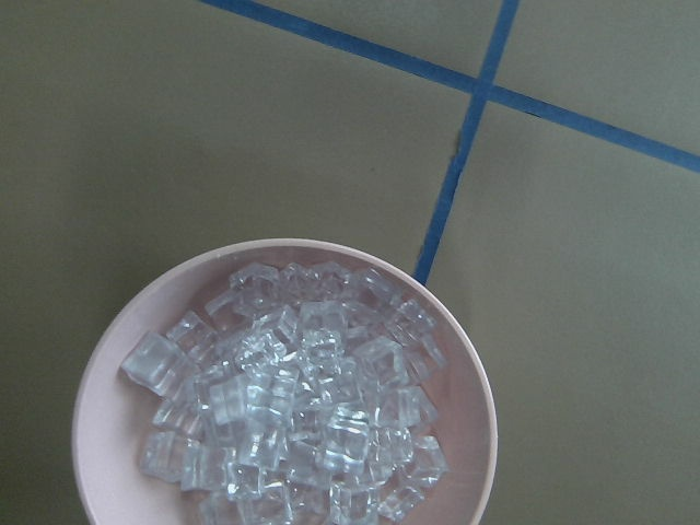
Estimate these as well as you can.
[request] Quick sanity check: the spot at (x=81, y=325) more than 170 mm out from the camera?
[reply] yes
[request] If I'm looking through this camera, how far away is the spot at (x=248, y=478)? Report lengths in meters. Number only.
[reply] 0.281
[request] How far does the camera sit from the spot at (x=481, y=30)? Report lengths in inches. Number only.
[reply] 12.5
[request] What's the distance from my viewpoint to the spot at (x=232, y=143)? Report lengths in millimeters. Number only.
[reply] 317
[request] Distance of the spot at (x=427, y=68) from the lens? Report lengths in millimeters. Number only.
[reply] 318
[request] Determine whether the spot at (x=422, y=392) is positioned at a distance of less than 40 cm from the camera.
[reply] yes
